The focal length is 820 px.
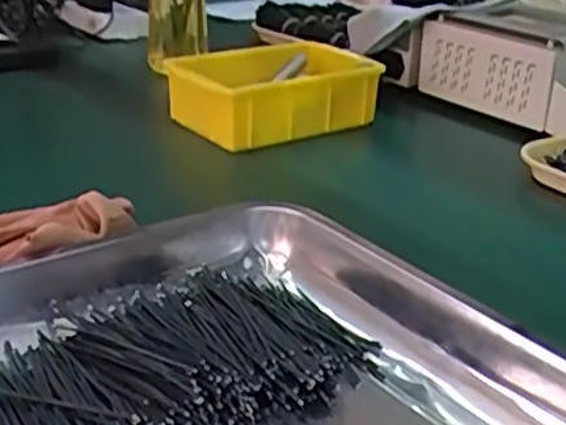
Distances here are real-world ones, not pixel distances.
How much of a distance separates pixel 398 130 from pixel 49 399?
62.8 cm

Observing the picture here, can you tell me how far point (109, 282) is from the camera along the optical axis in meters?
0.50

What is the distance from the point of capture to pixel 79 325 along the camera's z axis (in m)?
0.46

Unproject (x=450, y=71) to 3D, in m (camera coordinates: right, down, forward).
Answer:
(0.187, -0.157, 0.911)

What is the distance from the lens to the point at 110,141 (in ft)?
3.77

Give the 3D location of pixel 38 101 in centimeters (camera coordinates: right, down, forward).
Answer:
(-29.5, -13.4, 99.8)

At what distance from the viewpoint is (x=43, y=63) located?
96.1 centimetres

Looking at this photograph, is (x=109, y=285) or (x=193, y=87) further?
(x=193, y=87)

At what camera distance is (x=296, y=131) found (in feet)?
2.64

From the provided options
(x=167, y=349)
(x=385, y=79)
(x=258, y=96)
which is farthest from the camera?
(x=385, y=79)

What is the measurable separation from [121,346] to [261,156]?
387 millimetres

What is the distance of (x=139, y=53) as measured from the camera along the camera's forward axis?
1102 millimetres

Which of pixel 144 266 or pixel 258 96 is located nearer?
pixel 144 266

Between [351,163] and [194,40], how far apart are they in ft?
0.96

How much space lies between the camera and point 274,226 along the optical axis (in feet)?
1.81

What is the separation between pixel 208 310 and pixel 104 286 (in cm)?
7.3

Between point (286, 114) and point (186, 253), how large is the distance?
292 millimetres

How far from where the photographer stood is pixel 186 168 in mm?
848

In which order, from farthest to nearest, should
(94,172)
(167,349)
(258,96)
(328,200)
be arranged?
(94,172) > (328,200) > (258,96) > (167,349)

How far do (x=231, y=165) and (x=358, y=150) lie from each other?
0.15 m

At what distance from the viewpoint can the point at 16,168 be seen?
3.731 ft

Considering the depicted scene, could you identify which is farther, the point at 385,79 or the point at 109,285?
the point at 385,79

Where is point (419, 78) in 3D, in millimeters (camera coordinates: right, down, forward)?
(156, -153, 932)
